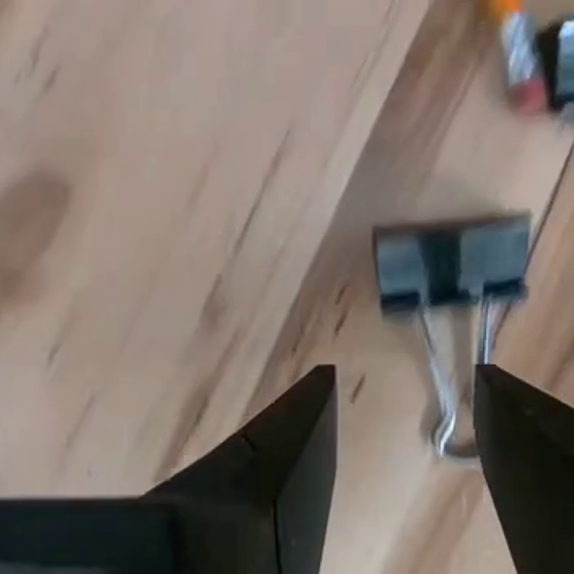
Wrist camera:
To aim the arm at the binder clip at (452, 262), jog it 0.009 meters right and 0.021 meters up.
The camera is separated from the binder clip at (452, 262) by 0.116 meters.
